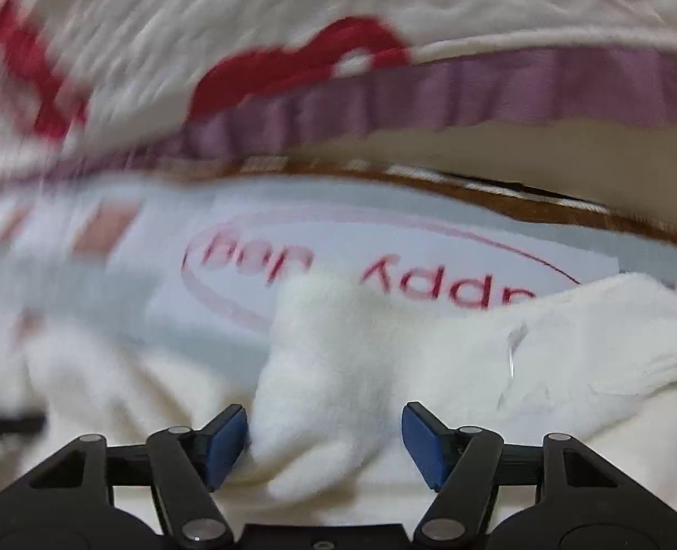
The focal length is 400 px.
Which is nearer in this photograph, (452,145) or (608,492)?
(608,492)

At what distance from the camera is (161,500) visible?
60 mm

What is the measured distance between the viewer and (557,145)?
0.707ft

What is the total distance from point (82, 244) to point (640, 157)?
0.446 metres

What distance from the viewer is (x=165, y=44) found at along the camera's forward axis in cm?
24.9

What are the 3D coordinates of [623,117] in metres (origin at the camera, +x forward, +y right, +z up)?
(0.176, 0.163, 0.094)

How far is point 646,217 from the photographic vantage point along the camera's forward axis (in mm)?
221

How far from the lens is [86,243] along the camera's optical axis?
0.321 metres

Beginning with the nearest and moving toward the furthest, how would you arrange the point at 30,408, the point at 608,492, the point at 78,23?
the point at 608,492 < the point at 30,408 < the point at 78,23

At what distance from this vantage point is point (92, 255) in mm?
308

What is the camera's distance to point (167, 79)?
275 millimetres

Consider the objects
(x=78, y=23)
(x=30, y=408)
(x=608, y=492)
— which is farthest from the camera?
(x=78, y=23)

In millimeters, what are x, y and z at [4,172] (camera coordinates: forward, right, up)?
(455, -515, 178)

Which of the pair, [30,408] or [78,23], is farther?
[78,23]

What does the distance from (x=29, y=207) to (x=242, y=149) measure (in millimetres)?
338

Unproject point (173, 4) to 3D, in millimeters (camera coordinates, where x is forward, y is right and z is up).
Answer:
(220, -112, 195)

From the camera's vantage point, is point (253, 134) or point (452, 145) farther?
point (253, 134)

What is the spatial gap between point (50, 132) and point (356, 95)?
37.8 cm

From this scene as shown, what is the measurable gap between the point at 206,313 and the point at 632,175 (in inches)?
11.36

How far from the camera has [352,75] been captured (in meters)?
0.235

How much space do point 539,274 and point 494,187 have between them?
76mm

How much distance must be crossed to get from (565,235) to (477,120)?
0.304ft

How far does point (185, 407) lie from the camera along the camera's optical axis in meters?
0.180
